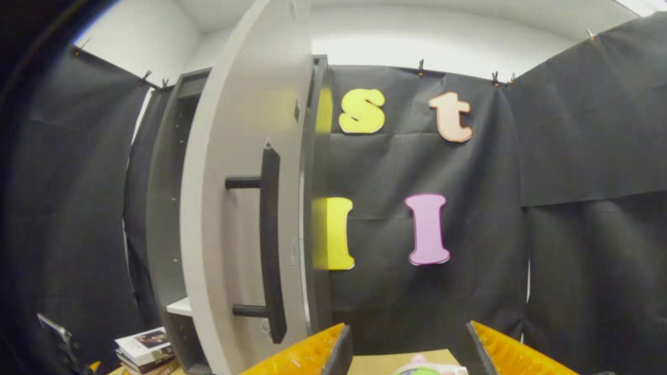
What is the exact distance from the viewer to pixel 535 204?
3.374 feet

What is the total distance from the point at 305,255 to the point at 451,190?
0.891m

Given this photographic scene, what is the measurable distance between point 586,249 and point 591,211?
7.09 inches

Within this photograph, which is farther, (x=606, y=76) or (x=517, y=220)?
(x=517, y=220)

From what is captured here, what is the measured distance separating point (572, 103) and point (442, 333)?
4.589 ft

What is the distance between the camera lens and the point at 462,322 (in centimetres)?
105.3

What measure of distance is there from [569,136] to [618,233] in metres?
0.521

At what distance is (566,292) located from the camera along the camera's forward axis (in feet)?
2.398

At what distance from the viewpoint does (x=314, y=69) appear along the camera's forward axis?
0.718m

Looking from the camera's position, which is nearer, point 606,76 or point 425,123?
point 606,76

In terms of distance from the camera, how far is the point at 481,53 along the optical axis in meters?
1.329

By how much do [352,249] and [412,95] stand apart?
974 millimetres

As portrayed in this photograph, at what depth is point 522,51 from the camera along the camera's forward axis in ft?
4.112

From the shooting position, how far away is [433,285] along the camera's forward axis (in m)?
1.121

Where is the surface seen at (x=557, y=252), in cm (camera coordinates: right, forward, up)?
(97.9, 83.8, -30.3)

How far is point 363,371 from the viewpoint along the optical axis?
831 mm

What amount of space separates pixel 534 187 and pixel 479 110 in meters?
0.586

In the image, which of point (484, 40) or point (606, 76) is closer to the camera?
point (606, 76)

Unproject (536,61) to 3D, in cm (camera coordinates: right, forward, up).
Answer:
(124.8, 123.0, 106.1)

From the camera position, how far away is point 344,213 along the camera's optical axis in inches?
49.44

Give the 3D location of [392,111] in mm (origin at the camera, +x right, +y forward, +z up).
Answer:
(289, 1353, 464)
